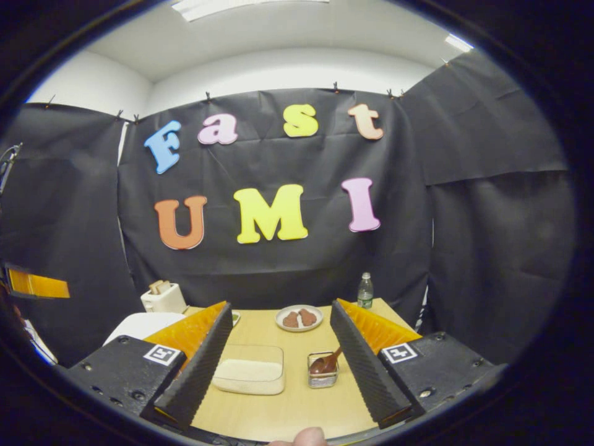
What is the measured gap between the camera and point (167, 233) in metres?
0.914

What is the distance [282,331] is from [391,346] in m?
0.729

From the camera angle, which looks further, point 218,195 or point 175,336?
point 218,195

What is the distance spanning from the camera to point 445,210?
2.790 ft

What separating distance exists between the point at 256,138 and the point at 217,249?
2.328ft

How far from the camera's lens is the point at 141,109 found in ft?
3.453

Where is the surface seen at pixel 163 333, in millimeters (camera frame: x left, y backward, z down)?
(73, -75, 71)

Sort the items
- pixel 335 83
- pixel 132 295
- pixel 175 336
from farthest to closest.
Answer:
pixel 335 83, pixel 132 295, pixel 175 336

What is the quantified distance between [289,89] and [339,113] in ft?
1.219

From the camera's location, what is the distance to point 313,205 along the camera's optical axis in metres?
0.992

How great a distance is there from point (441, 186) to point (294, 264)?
94.9 cm

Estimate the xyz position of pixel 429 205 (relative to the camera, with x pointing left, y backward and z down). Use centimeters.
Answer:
(-79.9, -98.9, -11.8)

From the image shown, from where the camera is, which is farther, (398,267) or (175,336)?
(398,267)

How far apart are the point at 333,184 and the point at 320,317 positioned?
2.366ft

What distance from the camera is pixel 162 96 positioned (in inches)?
41.44

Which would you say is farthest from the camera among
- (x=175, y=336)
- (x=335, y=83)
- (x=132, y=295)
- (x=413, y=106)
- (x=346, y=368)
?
(x=335, y=83)

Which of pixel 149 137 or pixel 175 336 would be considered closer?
pixel 175 336

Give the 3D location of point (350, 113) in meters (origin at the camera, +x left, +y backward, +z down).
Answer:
(-0.351, -1.030, -0.769)

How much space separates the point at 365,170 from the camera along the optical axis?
1.006 meters

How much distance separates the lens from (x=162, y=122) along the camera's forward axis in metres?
0.865

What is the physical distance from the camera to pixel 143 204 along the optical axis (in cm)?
86.5

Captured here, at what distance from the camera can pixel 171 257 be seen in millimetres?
911

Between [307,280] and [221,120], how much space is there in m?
1.126
